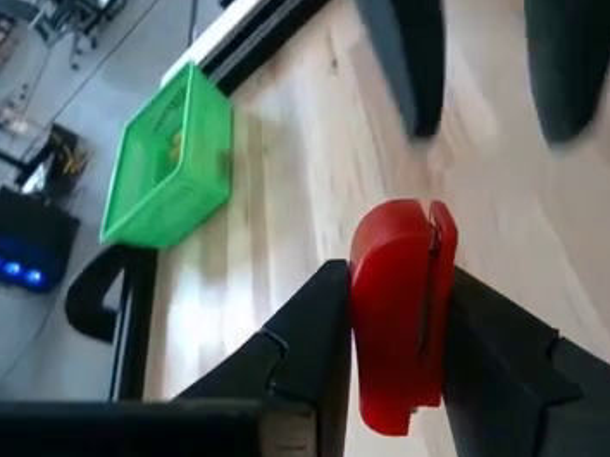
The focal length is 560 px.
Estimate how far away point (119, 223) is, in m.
0.446
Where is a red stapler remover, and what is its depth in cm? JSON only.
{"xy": [395, 309], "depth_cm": 9.1}
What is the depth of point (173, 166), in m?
0.543
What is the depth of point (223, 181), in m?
0.455
